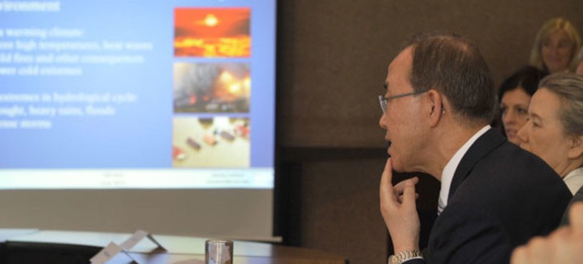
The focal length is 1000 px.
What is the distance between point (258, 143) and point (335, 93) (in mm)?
668

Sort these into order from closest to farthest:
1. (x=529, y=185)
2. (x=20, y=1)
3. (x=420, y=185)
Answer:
(x=529, y=185) → (x=420, y=185) → (x=20, y=1)

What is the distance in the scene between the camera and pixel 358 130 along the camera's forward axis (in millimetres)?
6292

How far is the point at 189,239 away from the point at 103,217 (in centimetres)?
179

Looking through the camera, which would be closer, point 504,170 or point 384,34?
point 504,170

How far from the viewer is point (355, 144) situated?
6.30m

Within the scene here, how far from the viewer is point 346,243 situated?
6501 millimetres

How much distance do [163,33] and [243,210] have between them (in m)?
1.17

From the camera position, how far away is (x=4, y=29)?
5.81 m

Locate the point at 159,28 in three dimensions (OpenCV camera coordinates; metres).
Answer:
(-0.79, -0.61, 5.90)

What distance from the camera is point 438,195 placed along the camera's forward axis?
296cm

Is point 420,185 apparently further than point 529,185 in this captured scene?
Yes

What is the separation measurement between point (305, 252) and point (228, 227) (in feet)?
7.06

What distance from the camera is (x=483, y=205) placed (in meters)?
2.01

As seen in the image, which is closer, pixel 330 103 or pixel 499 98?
pixel 499 98

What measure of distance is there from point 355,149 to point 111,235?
2188mm

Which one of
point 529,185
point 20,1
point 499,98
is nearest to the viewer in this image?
point 529,185

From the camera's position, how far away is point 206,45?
594cm

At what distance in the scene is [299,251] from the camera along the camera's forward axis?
3915mm

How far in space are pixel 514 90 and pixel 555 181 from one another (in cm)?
249

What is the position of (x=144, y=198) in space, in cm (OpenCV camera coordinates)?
(-88, 39, 592)

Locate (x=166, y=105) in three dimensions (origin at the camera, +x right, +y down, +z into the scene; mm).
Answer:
(-743, -155, 5906)

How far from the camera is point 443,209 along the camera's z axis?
2.24 m
